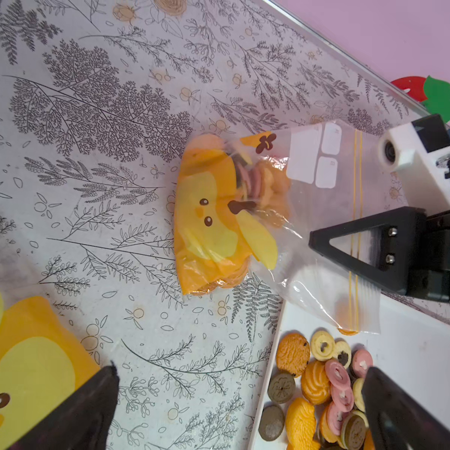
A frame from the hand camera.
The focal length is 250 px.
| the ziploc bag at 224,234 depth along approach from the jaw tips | 5.0in |
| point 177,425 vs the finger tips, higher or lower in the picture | lower |
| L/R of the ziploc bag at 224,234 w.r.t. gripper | left |
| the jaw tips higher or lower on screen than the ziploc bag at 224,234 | lower |
